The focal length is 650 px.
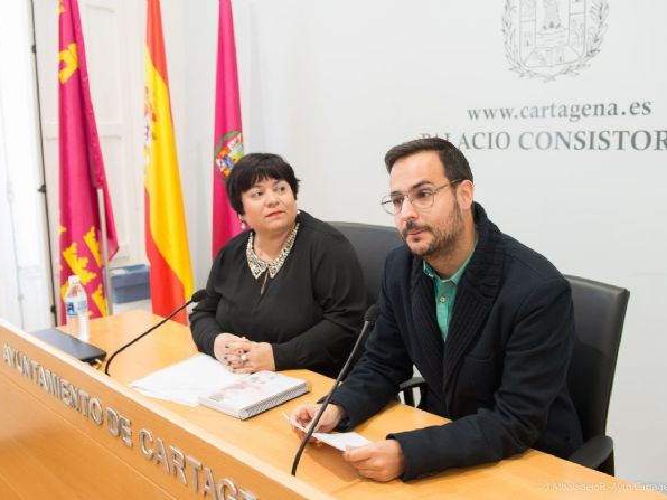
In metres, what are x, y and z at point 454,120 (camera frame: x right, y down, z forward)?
(0.51, -0.54, 2.73)

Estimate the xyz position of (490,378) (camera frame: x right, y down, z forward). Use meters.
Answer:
(0.34, 0.28, 1.42)

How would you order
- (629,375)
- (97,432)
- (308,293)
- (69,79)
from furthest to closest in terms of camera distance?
(69,79), (629,375), (308,293), (97,432)

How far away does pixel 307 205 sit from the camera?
349 cm

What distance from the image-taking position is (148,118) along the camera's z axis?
3461 mm

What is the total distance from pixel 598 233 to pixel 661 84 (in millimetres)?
544

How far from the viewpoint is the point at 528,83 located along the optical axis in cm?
246

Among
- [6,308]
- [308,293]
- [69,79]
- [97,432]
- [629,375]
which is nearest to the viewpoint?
[97,432]

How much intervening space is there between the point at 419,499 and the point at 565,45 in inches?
70.5

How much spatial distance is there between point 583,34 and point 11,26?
301 centimetres

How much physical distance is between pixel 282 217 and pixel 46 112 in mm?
2183

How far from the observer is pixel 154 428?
3.56ft

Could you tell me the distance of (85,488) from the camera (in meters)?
1.30

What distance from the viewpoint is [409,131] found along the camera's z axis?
292 centimetres

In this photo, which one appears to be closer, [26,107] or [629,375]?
[629,375]

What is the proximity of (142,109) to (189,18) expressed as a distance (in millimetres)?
629

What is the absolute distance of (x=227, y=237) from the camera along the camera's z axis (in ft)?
11.8

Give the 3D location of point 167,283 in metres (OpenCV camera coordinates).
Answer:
(-0.90, 0.18, 3.54)

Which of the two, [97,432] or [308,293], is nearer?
[97,432]

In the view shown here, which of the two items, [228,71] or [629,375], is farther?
[228,71]

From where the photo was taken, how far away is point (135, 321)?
2.35 metres

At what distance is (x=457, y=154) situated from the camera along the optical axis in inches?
58.4

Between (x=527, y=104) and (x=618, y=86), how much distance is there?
337 millimetres
